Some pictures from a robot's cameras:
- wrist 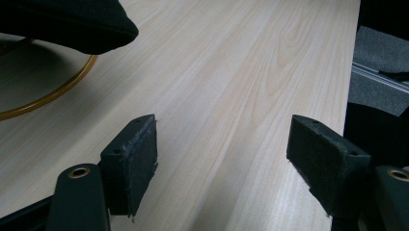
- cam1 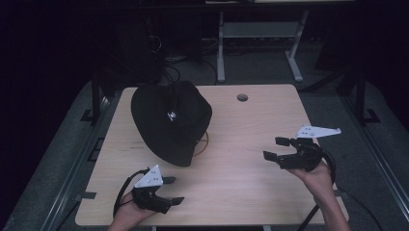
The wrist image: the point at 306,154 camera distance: 8.4 centimeters
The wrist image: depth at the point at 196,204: 13.6 centimeters
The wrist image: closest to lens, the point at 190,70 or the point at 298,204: The point at 298,204
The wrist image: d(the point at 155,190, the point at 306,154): 9.8 centimeters
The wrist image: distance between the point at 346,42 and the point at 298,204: 21.6 centimeters
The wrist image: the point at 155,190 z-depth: 13.8 centimeters
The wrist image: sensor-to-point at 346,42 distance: 25.2 centimeters
